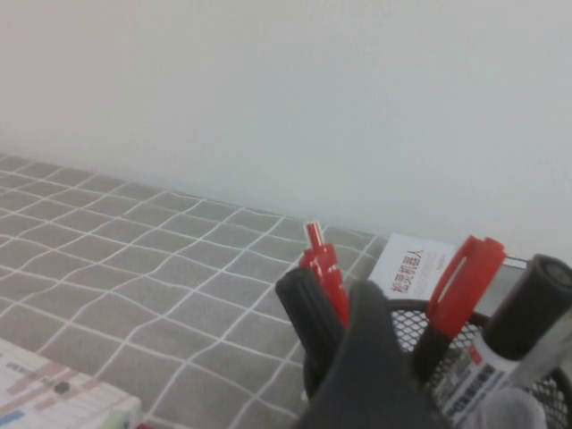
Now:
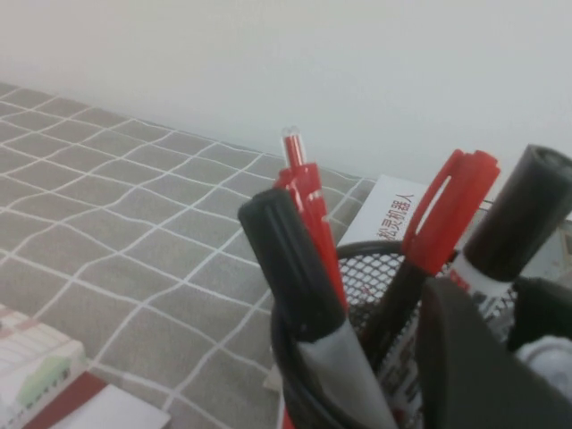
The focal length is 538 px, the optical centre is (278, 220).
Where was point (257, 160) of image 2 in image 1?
[279, 223]
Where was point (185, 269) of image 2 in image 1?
[221, 328]
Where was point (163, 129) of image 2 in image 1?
[192, 198]
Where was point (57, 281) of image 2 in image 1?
[111, 344]
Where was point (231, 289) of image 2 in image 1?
[263, 344]
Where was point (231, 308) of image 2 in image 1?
[263, 362]
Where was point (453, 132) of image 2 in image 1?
[456, 191]
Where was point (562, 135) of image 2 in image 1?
[555, 190]
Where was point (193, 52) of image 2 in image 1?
[218, 130]
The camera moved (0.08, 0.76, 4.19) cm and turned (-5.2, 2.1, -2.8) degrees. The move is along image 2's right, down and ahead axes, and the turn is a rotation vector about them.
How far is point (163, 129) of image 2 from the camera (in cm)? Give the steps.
In image 1: (192, 198)
Lens distortion: small
Without the rotation = (192, 198) rotated by (5.2, -2.1, 2.8) degrees = (173, 144)
Parallax in y = 144 - 129 = 15 px
Pixels from centre = 144 - 220 = -76 px
Depth = (focal length · move down - pixels from centre · move ahead) / parallax = (538 · 0.76 - (-76) · 4.19) / 15 = (408.88 - (-318.44)) / 15 = 727.32 / 15 = 48.5 cm
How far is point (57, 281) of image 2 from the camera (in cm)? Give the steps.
In image 1: (111, 344)
Lens distortion: small
Without the rotation = (111, 344) rotated by (5.2, -2.1, 2.8) degrees = (87, 286)
Parallax in x = 87 - 57 = 30 px
Pixels from centre = 87 - 278 = -191 px
Depth = (focal length · move right - pixels from centre · move ahead) / parallax = (538 · 0.08 - (-191) · 4.19) / 30 = (43.04 - (-800.29)) / 30 = 843.33 / 30 = 28.1 cm
